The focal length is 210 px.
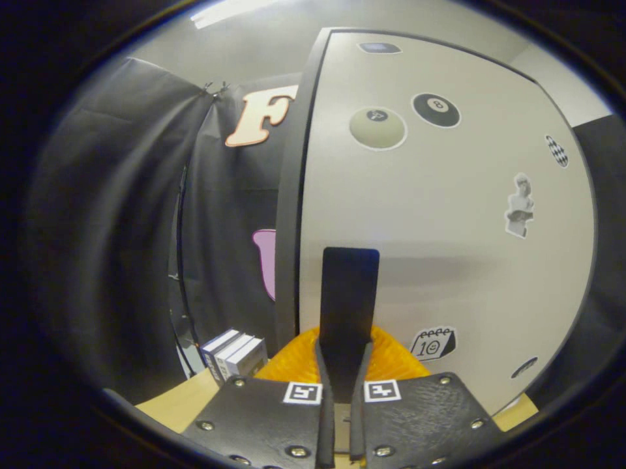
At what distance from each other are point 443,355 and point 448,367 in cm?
2.1

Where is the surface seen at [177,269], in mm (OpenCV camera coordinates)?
(-503, 136, 664)

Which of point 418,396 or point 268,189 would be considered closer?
point 418,396

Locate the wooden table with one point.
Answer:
(180,403)

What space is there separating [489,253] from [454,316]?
0.061m

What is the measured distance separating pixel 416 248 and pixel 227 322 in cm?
70.7

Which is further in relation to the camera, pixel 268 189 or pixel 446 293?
pixel 268 189

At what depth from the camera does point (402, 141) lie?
0.423ft

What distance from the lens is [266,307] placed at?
608mm

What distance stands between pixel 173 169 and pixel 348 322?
2.676ft

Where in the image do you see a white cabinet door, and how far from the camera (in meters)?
(445, 228), 0.125 meters

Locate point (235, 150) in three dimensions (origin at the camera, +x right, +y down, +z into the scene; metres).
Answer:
(-0.278, -0.332, 0.654)

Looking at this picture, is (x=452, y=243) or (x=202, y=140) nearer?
(x=452, y=243)

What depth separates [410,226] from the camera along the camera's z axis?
0.129 m

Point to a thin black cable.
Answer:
(179, 260)

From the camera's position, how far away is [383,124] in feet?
0.429

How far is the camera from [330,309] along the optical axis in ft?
0.361

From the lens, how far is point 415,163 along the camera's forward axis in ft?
0.419

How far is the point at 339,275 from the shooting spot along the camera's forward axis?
0.111 meters

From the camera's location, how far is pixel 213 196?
659 mm
